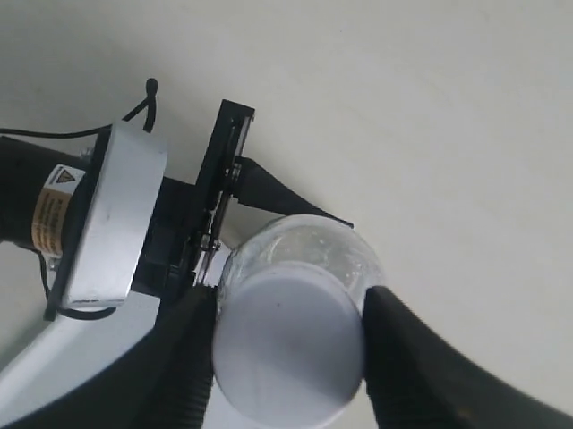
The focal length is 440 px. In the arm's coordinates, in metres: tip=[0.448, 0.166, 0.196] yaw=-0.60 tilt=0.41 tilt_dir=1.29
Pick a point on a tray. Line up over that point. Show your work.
Tray: pixel (54, 375)
Going straight down, the gripper lands at: (320, 248)
Offset right in the image ≈ -0.209 m
Offset up in the image ≈ -0.105 m
Image right, in the arm's axes = (cos(yaw), sin(yaw)) = (cos(-0.60), sin(-0.60)) = (0.825, -0.565)
Image up, in the arm's axes = (-sin(yaw), cos(yaw)) = (0.565, 0.825)
Move = offset right · image right + offset up · image up = -0.209 · (0.825, -0.565) + (-0.105) · (0.565, 0.825) = (-0.232, 0.031) m
Target = tip + move = (0.448, 0.166) + (-0.232, 0.031) = (0.216, 0.197) m
Distance to move = √((-0.232)² + 0.031²) = 0.234 m
Lined up before moving (within 0.02 m)? 0.234 ≥ 0.02, so no
